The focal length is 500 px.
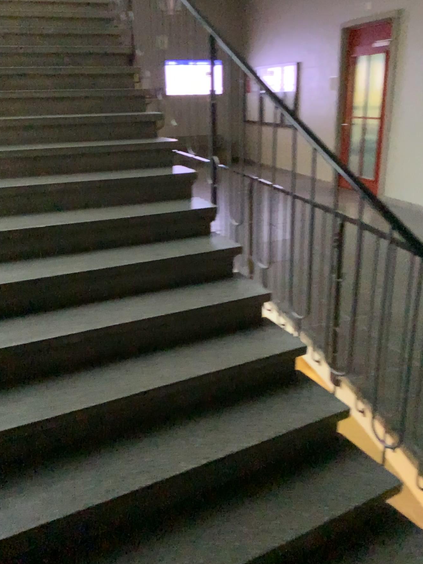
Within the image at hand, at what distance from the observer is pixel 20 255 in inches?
98.6

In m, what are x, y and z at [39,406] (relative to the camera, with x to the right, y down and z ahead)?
(-0.62, 0.45, 1.85)

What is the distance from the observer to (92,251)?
8.60ft

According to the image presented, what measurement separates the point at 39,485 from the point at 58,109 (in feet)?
8.41

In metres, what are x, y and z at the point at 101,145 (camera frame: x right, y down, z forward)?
(-0.70, -0.87, 3.21)

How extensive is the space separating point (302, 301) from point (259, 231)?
0.60 metres

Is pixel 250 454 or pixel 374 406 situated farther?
pixel 374 406

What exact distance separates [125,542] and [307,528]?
601 millimetres

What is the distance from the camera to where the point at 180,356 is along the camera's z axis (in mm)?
2216

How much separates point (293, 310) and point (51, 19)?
321cm

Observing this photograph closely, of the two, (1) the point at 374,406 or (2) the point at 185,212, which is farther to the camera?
(2) the point at 185,212

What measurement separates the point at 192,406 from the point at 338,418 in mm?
606

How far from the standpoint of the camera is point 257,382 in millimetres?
2243

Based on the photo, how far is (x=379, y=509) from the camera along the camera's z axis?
1913 millimetres

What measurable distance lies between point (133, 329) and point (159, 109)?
6.12 feet

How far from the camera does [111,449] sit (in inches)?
74.0

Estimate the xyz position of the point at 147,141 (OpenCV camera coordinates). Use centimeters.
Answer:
(-42, -93, 331)

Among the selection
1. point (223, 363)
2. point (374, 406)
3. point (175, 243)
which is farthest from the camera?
point (175, 243)

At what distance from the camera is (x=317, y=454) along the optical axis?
206cm

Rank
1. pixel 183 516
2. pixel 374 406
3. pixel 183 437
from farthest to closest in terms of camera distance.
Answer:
1. pixel 374 406
2. pixel 183 437
3. pixel 183 516

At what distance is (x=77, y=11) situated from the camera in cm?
443

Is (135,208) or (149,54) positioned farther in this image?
(149,54)

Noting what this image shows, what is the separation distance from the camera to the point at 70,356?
213 cm
